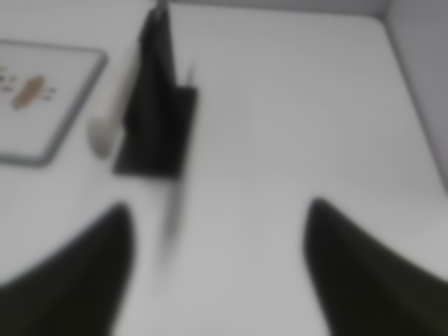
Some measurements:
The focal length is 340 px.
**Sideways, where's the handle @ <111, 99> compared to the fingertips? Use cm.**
8.1 centimetres left

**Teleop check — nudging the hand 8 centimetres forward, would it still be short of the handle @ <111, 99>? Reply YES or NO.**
YES

